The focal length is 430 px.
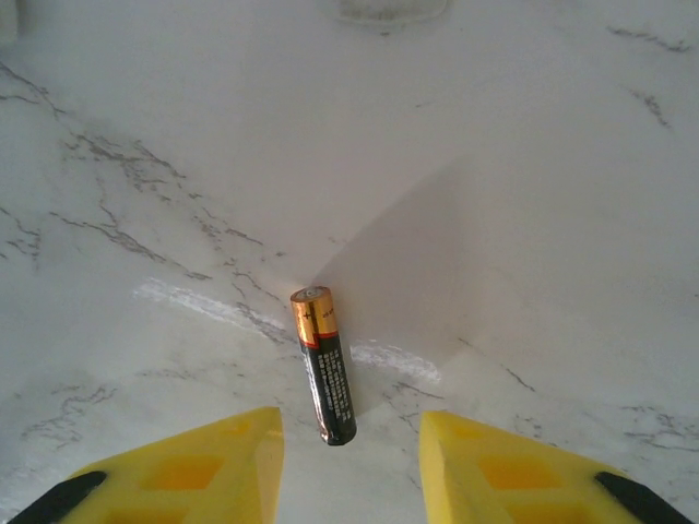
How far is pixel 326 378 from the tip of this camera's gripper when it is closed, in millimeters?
19

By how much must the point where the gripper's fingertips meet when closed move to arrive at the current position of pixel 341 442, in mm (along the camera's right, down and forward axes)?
(-3, 12, 24)

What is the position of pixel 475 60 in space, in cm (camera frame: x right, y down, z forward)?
(2.7, -4.4, 9.2)

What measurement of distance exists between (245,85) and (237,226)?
0.111 feet

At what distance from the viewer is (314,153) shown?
0.102 meters

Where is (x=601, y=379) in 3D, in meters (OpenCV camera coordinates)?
(0.065, 0.029, 0.110)

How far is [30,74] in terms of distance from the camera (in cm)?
10.6

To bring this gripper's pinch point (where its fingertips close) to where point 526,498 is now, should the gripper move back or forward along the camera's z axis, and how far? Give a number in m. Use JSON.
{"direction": "back", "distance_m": 0.035}

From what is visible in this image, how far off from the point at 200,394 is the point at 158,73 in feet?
0.290

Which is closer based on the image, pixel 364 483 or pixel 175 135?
pixel 175 135

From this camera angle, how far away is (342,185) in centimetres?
10.4

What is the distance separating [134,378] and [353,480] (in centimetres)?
7.3

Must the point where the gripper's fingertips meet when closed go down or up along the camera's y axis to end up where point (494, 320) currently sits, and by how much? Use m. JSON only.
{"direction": "up", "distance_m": 0.022}

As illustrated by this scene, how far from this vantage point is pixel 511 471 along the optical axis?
0.070 meters

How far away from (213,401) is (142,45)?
9.7 centimetres

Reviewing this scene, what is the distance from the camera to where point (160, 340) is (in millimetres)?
124

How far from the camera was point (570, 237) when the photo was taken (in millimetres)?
101

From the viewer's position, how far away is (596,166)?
0.313 ft

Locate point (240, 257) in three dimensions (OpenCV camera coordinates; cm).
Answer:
(-2.8, -0.2, 11.3)

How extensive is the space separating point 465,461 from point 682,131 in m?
0.083

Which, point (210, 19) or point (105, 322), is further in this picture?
point (105, 322)

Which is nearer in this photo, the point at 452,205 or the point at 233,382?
the point at 452,205

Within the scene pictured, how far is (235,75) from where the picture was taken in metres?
0.100

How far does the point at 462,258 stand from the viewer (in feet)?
0.346

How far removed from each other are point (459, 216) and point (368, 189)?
0.89 inches
